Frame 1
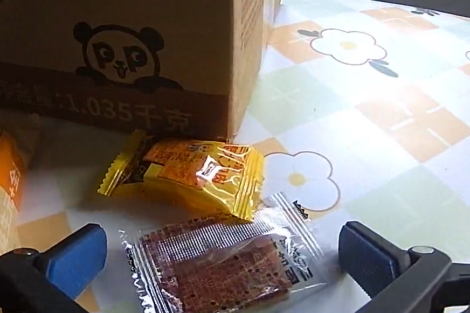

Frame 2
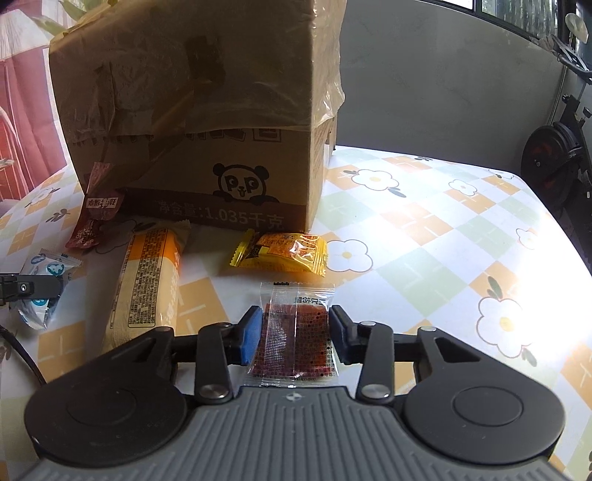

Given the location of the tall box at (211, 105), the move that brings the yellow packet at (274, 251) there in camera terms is 0.04 m left, 0.10 m up and 0.04 m back.
